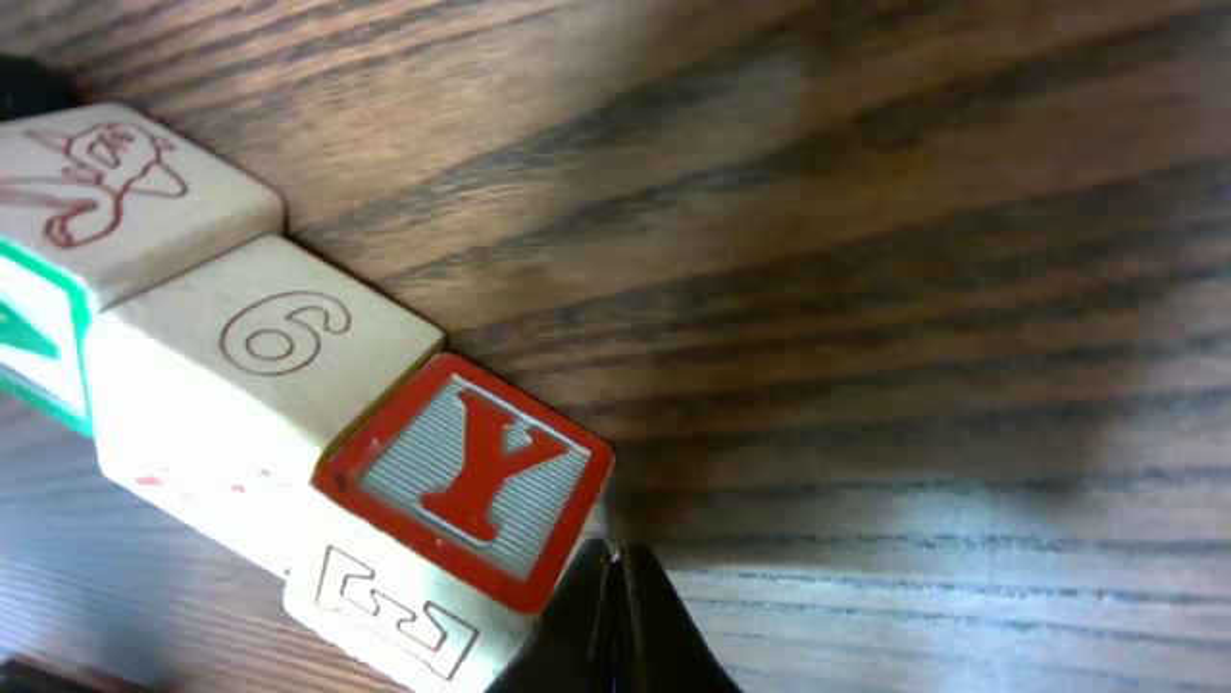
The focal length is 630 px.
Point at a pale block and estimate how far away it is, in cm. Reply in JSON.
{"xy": [245, 359], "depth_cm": 7.7}
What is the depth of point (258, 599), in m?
0.16
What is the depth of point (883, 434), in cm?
7.4
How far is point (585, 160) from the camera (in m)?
0.07
